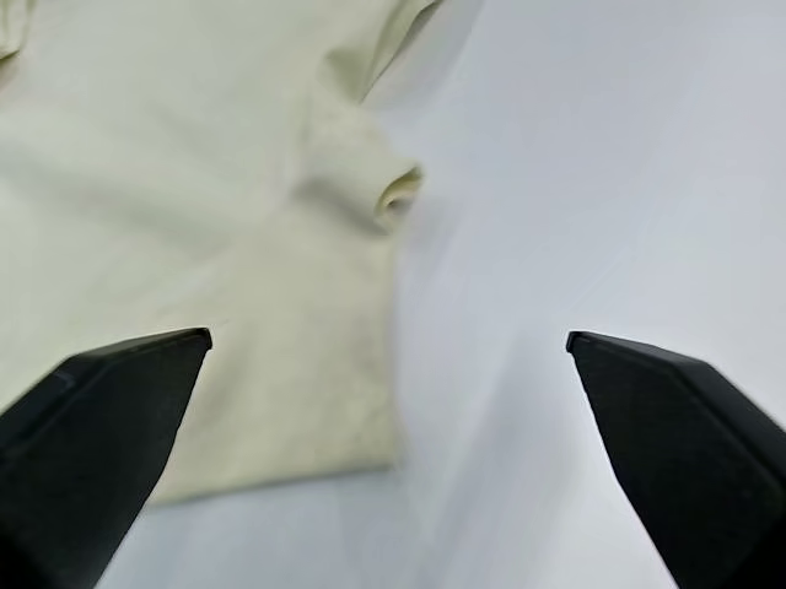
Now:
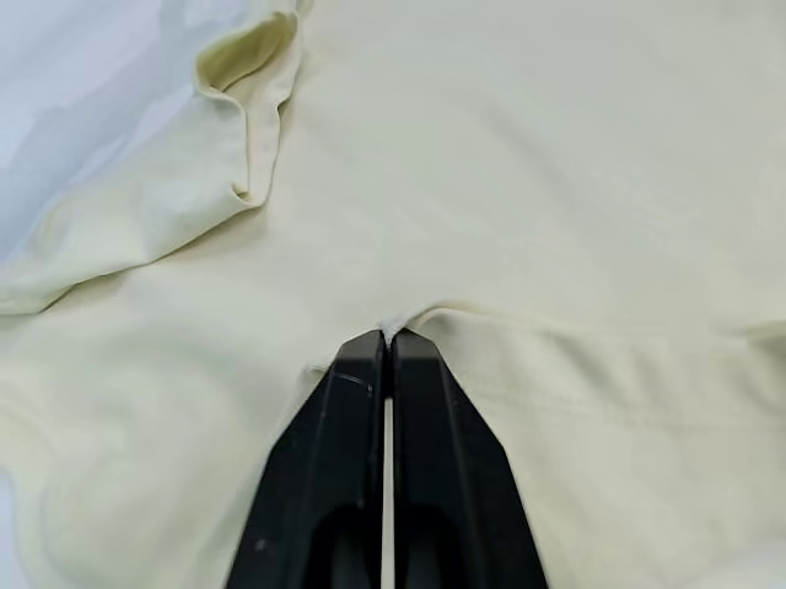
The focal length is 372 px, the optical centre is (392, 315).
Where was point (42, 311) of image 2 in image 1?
out of view
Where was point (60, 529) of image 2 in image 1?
[15, 365]
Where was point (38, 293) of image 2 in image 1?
out of view
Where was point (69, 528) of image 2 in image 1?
[22, 360]
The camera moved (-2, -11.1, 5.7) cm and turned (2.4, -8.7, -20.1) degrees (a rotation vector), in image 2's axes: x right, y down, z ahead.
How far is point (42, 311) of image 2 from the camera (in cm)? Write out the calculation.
Same point in image 1: out of view, so can't triangulate
Depth ≈ 19.4 cm
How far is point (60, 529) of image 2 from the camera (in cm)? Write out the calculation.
Same point in image 1: (15, 365)
Lens distortion: small
Without the rotation = (15, 365) rotated by (-2.4, 8.7, 20.1) degrees = (117, 266)
Parallax in y = 266 − 529 = -263 px
Pixels from centre = 266 − 315 = -49 px
Depth = (focal length × move down − pixels from centre × move ahead) ÷ parallax = (372 × (-11.1) − (-49) × 5.7) ÷ (-263) = (-4129.2 − (-279.3)) ÷ (-263) = -3849.9 ÷ (-263) = 14.6 cm
